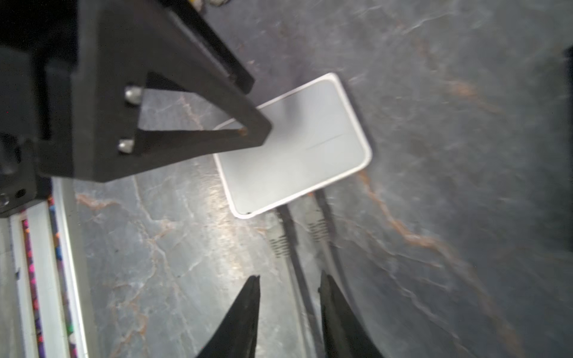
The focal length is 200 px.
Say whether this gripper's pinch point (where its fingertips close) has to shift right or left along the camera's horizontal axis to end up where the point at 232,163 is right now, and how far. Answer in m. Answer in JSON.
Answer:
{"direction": "left", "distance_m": 0.041}

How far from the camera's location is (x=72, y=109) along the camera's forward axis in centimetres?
6.0

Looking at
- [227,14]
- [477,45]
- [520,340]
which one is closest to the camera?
[520,340]

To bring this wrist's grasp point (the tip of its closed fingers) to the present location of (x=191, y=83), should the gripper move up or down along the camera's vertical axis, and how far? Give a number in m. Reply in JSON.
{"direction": "up", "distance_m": 0.081}

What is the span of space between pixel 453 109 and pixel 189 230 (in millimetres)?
228

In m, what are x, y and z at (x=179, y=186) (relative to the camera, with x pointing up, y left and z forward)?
(-0.011, 0.095, 0.173)

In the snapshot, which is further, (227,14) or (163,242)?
(227,14)

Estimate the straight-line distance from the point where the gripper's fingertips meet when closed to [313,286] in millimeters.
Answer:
66

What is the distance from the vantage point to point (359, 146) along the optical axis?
0.448 feet

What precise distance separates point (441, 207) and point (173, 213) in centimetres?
21.1

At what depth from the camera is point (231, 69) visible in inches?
5.41

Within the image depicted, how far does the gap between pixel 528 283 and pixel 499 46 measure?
0.163 meters

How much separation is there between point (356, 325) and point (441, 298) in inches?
4.62

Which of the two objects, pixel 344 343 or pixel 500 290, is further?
pixel 500 290

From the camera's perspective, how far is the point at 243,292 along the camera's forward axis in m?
0.079

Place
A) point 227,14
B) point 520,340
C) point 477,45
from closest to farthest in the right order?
1. point 520,340
2. point 477,45
3. point 227,14

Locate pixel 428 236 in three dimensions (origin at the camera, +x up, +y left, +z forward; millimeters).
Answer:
(-43, -100, 145)

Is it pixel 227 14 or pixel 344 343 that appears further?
pixel 227 14

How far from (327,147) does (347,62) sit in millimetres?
80

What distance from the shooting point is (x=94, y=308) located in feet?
0.554

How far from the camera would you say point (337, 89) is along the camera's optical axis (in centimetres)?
14.4

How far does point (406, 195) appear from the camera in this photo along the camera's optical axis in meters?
0.151

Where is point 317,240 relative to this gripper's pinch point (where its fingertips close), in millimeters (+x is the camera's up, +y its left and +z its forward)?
(1, -23, 59)

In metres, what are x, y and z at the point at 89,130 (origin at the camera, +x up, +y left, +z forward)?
(0.013, 0.065, 0.066)

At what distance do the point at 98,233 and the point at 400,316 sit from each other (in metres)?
0.253

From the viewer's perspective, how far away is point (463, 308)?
0.450 ft

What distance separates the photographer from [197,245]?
16.5cm
